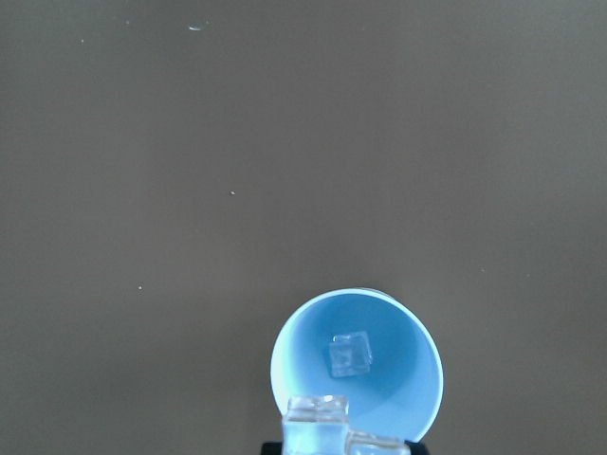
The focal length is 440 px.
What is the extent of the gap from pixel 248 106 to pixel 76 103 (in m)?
0.13

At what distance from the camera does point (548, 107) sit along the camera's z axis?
0.26 m

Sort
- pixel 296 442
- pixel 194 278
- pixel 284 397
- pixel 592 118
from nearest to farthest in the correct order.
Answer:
pixel 296 442, pixel 284 397, pixel 592 118, pixel 194 278

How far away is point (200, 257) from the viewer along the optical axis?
29.5cm

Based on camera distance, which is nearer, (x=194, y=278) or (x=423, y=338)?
(x=423, y=338)

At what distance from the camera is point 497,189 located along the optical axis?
26.0 centimetres

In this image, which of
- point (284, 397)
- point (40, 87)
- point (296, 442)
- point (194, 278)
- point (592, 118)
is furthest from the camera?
point (40, 87)

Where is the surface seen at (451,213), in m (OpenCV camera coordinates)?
(0.089, -0.007, 0.265)

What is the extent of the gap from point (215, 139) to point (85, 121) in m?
0.10

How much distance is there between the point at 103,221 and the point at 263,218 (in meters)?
0.12

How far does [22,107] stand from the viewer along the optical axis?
324 millimetres

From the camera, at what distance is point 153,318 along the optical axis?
30.2 centimetres

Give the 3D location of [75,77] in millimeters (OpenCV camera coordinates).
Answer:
(-165, -107, 315)

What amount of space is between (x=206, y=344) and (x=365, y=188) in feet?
0.48

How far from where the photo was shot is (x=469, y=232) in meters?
0.26

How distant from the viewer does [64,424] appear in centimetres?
31.5

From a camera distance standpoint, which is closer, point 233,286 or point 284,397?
point 284,397

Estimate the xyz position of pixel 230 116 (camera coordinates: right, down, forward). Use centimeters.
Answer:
(-4.9, -7.3, 29.2)

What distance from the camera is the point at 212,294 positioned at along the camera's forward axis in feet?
0.96

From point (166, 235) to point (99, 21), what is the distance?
0.16 m

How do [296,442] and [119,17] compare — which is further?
[119,17]

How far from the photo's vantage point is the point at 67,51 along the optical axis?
317mm

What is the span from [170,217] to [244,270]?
6.4 cm
